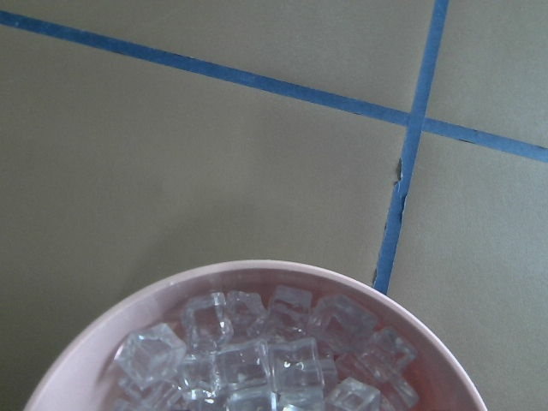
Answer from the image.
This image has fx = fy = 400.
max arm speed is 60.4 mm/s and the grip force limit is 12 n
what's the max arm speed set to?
the max arm speed is set to 60.4 mm/s.
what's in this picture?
a pink round container full of clear cubes sits in front of a tan surface crossed by blue lines.
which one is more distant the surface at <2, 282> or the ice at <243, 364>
surface at <2, 282>
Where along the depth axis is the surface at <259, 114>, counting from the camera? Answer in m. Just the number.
0.274
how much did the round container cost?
i can't tell what it cost from a photo.
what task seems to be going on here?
maybe scooping or picking up clear cubes
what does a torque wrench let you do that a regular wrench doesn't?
it lets you tighten a bolt to a specific torque so it isn't too loose or too tight.
